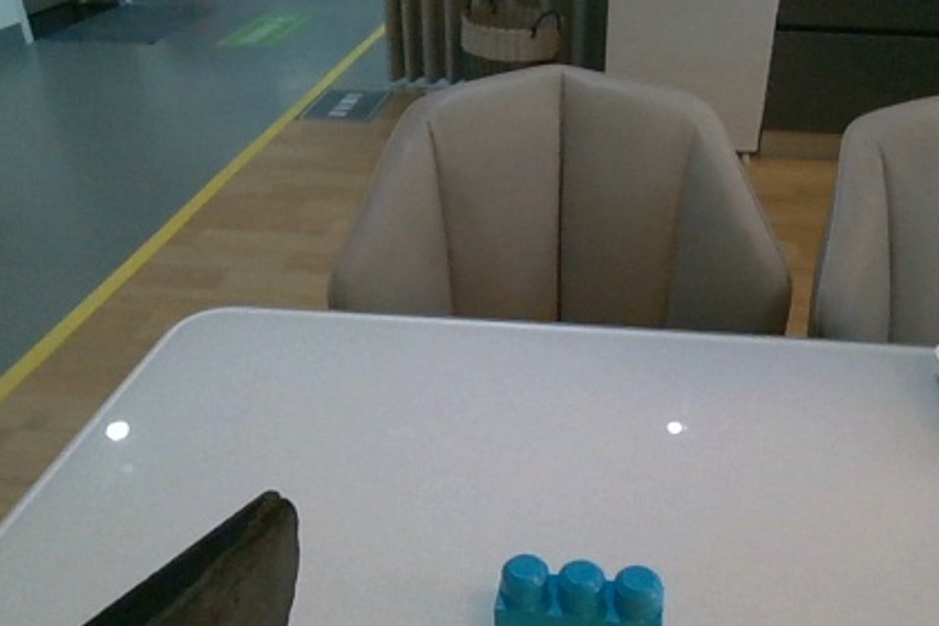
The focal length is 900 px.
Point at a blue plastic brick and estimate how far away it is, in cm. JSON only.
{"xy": [571, 615], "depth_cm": 49.6}
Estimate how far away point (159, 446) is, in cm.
69.8
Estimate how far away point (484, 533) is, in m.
0.619
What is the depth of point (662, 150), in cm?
92.1
